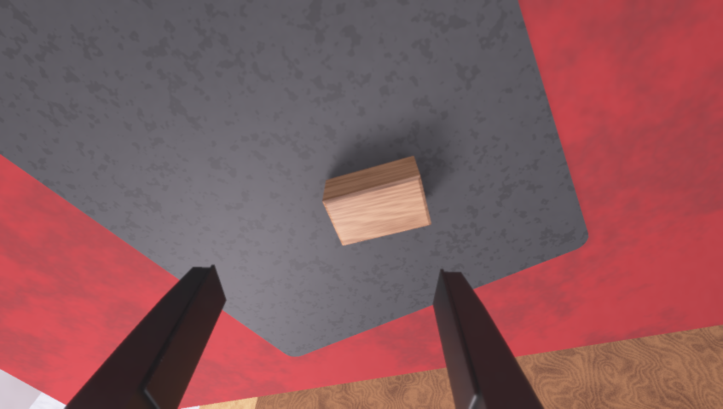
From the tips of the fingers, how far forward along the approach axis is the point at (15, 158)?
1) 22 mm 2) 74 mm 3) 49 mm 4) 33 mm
2)
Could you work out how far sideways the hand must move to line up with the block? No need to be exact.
18 mm right.
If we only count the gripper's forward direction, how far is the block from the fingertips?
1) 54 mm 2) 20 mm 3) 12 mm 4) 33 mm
1)
